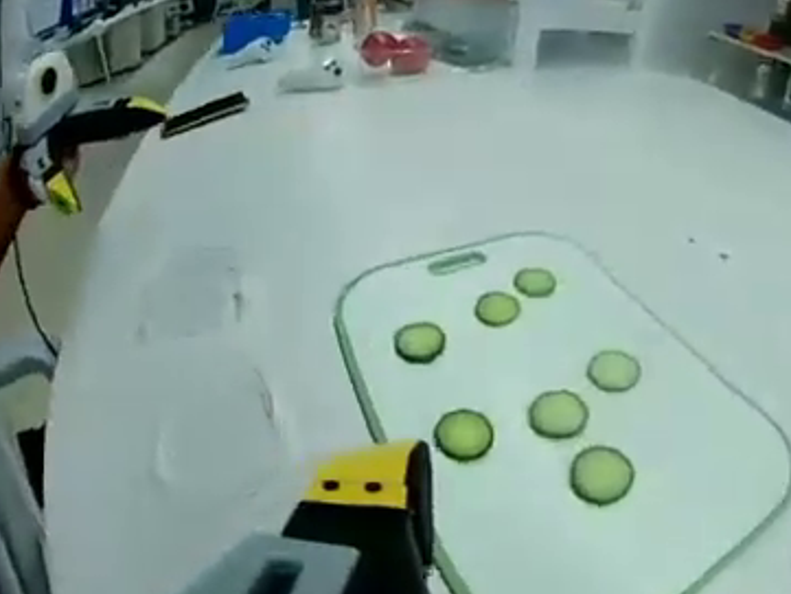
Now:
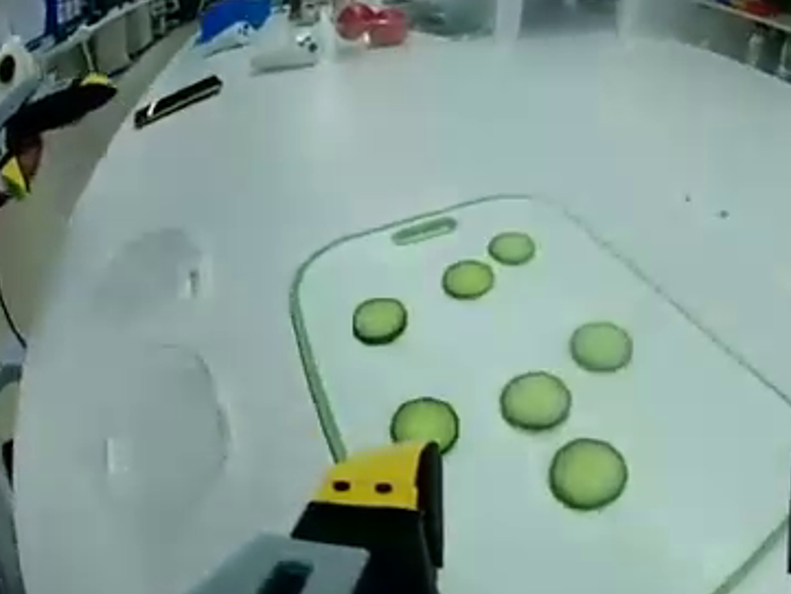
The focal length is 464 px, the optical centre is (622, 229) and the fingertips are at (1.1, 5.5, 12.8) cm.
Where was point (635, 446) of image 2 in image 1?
[641, 453]
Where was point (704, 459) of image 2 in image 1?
[700, 466]
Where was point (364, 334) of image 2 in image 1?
[407, 353]
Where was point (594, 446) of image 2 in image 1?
[607, 452]
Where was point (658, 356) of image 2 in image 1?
[663, 380]
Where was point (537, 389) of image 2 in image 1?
[560, 404]
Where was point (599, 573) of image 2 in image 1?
[609, 555]
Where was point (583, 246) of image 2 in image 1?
[599, 282]
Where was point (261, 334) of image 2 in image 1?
[309, 351]
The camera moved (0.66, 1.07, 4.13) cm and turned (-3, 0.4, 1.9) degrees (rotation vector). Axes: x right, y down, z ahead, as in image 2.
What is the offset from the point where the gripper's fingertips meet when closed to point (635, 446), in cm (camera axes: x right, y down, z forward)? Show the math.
Same point in image 1: (641, 453)
Lens distortion: too large to triangulate
Depth ≈ 19.2 cm
Right of the camera ≈ 0.6 cm
Down from the camera ≈ 9.7 cm
Offset = (right, down, depth) - fingertips = (0.6, 9.7, 19.2) - (1.1, 5.5, 12.8) = (-0.5, 4.2, 6.4) cm
Would closing now pinch that exact spot? no
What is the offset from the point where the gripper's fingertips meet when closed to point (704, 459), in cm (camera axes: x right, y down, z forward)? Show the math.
Same point in image 1: (700, 466)
Lens distortion: too large to triangulate
Depth ≈ 19.1 cm
Right of the camera ≈ 3.7 cm
Down from the camera ≈ 10.5 cm
Offset = (right, down, depth) - fingertips = (3.7, 10.5, 19.1) - (1.1, 5.5, 12.8) = (2.6, 5.0, 6.3) cm
Would closing now pinch that exact spot? no
